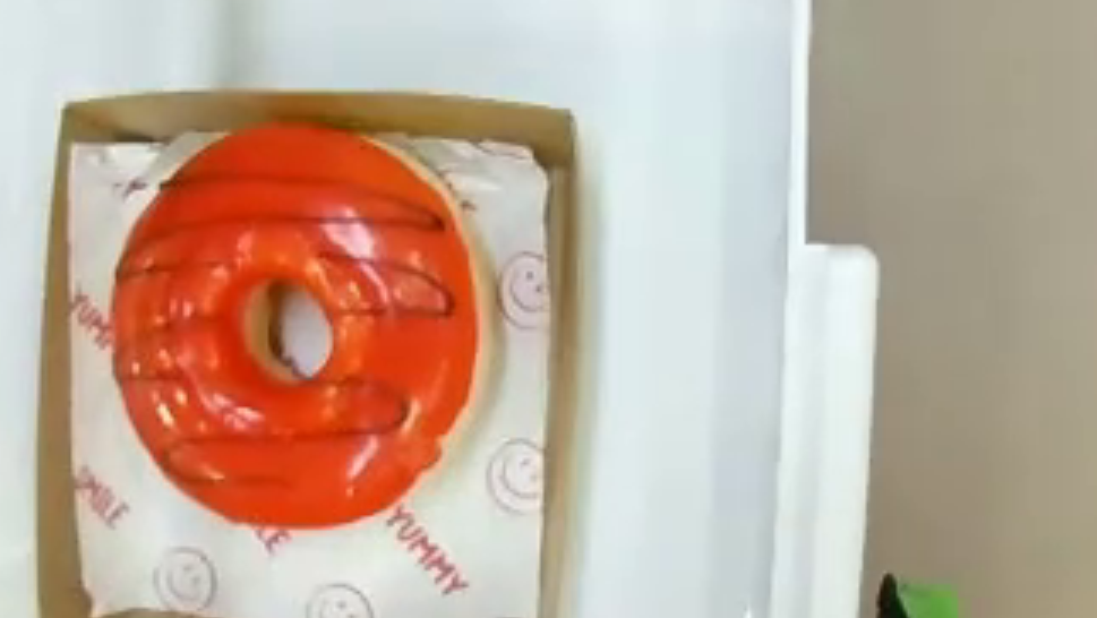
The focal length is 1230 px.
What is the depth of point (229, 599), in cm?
31.0
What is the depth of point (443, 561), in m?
0.294
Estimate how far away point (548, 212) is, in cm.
27.8
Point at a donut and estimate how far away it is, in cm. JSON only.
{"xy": [324, 212], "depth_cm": 26.5}
